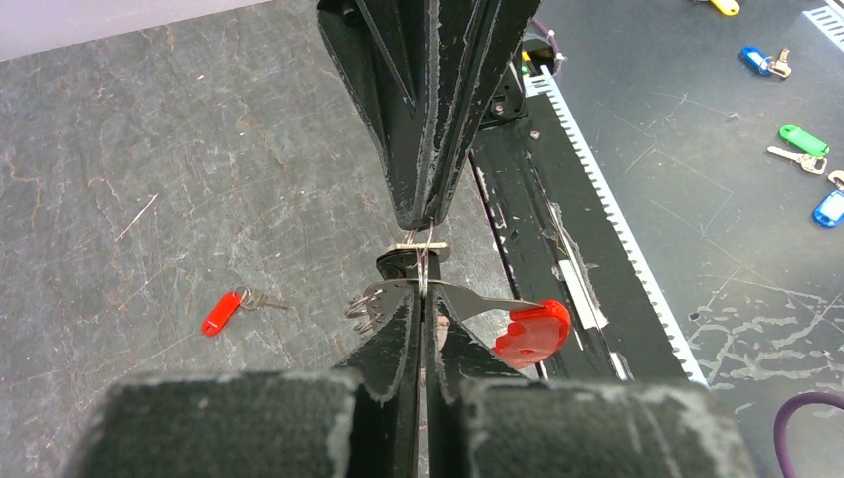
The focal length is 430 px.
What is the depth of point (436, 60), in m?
0.11
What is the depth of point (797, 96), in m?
0.48
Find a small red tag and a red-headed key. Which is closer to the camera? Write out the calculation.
Small red tag: pixel (227, 306), depth ≈ 42.7 cm
Red-headed key: pixel (534, 338), depth ≈ 18.4 cm
Compare the depths: 18.4 < 42.7
Closer to the camera: red-headed key
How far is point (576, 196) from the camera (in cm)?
44.9
